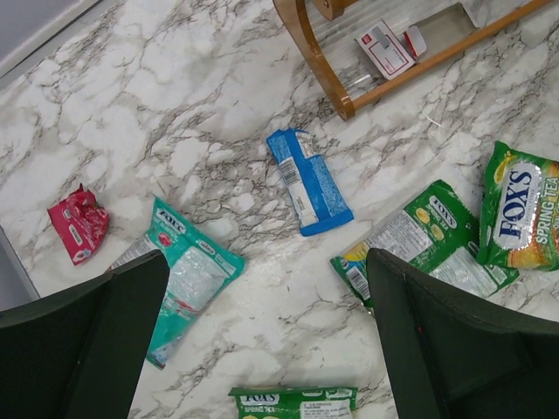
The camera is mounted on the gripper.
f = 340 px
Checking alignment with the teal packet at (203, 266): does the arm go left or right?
Left, I think.
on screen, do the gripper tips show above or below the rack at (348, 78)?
The gripper tips appear below the rack at (348, 78) in the photo.
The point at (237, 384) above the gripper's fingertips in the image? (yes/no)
No.
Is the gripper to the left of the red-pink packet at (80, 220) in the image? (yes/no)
No.
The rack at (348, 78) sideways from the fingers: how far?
Maybe 9.1 cm right.
